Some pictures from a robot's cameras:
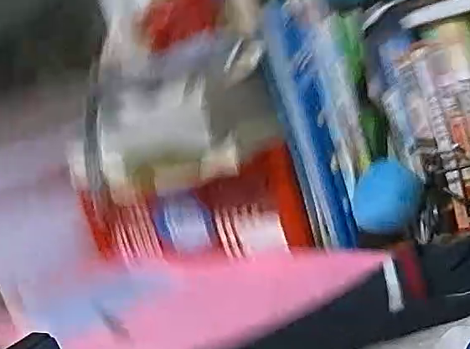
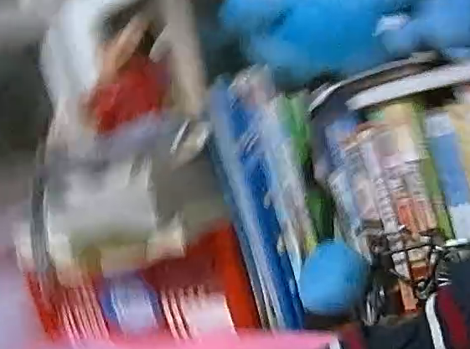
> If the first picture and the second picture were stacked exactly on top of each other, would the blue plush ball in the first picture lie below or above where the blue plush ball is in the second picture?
above
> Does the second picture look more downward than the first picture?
no
